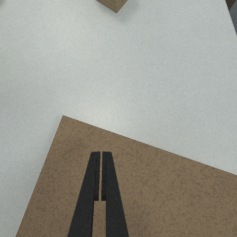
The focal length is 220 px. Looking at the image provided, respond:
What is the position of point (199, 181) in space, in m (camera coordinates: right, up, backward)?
(0.062, -0.048, -0.169)

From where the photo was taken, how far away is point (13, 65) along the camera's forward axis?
0.222 m

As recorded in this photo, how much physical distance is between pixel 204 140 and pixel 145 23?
12.9cm

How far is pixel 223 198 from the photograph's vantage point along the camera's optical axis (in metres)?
0.166

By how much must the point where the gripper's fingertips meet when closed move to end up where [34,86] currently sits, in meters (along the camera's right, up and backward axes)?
(-0.075, 0.052, -0.090)

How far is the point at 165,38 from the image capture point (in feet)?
0.714

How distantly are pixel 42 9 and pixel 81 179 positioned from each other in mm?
182

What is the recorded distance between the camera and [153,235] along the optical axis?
0.539 feet

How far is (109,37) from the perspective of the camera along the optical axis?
22.1 cm

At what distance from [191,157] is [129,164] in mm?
61

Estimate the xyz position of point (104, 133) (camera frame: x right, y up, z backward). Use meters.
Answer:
(-0.011, -0.013, -0.179)

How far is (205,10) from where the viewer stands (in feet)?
0.723

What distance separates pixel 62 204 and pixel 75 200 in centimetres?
1.2

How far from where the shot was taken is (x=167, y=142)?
0.658 ft

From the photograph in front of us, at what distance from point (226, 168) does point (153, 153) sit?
0.234 ft

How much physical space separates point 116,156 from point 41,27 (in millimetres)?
158

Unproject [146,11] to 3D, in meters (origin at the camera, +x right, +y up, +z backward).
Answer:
(0.028, 0.109, -0.224)

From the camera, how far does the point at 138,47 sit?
0.714 feet

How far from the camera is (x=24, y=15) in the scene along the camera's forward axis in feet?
0.758
